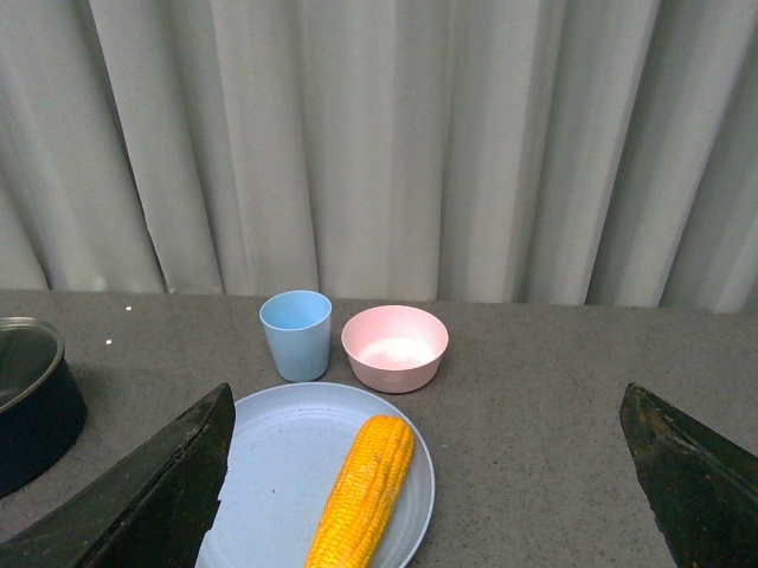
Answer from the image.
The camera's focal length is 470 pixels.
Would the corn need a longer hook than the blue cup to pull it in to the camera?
no
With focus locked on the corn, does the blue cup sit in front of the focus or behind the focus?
behind the focus
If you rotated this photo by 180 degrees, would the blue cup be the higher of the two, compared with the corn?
no
